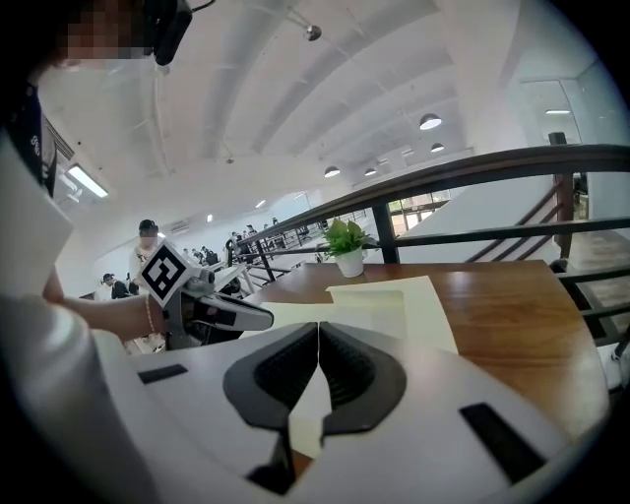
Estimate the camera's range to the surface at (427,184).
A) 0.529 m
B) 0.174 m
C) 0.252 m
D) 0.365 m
D
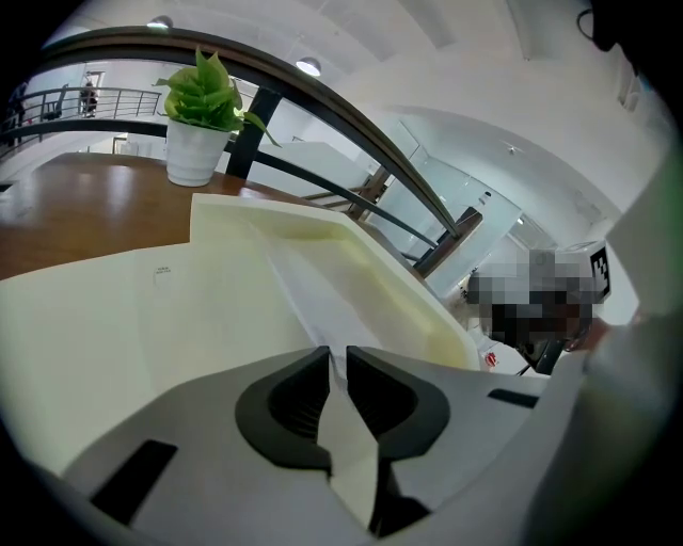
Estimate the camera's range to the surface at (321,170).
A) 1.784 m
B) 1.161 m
A
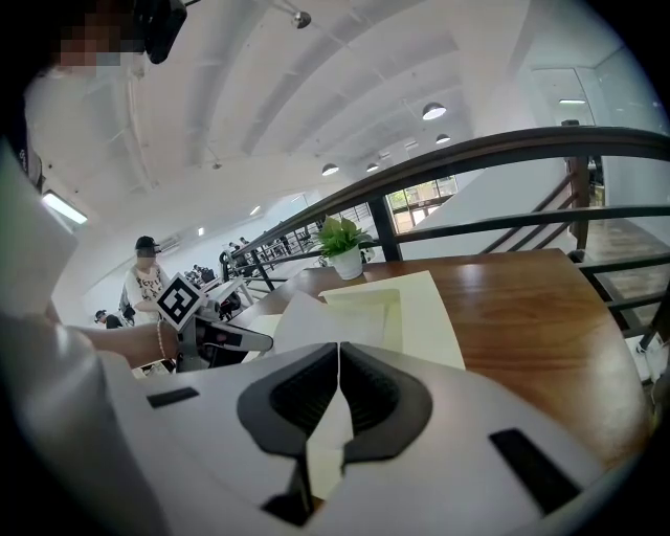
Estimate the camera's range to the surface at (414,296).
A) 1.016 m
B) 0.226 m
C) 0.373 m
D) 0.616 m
B
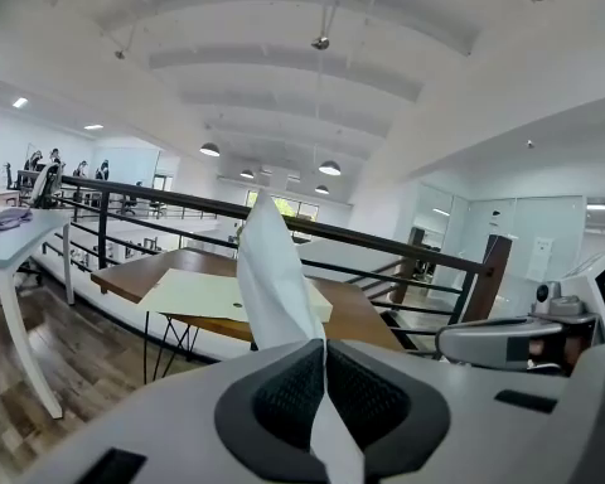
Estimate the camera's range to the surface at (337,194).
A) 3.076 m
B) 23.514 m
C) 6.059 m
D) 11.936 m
C
